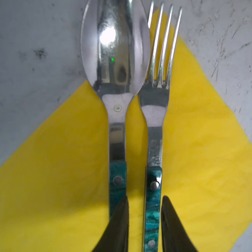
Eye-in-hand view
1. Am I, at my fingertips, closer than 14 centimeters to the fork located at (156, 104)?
yes
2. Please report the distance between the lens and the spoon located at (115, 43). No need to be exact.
The depth is 8 centimeters.
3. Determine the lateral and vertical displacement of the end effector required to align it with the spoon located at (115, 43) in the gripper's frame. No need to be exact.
Approximately 2 centimeters left and 9 centimeters up.
